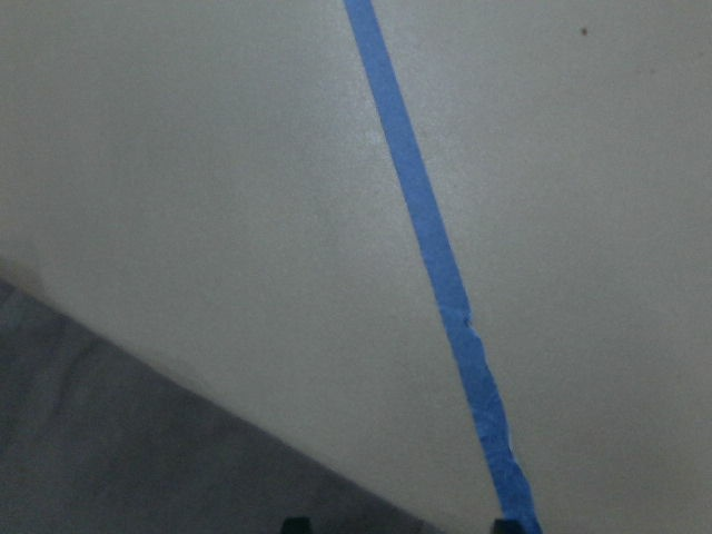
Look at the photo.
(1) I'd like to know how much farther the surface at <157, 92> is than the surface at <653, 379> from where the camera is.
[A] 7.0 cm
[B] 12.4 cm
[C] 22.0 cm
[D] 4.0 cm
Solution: D
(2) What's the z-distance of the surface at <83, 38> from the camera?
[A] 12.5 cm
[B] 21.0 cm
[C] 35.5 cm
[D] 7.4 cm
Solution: B
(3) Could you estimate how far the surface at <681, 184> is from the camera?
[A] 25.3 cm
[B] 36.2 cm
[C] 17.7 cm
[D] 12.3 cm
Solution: C
